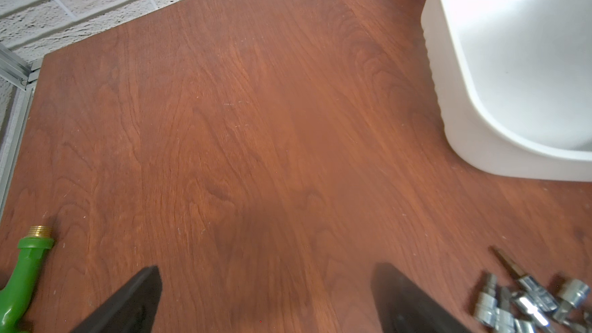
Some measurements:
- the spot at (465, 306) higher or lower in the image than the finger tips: Lower.
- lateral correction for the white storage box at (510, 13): Right.
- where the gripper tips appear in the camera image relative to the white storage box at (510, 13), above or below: Below.
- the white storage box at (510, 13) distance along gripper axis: 25 centimetres.
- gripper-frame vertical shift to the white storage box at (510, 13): 9 centimetres up.
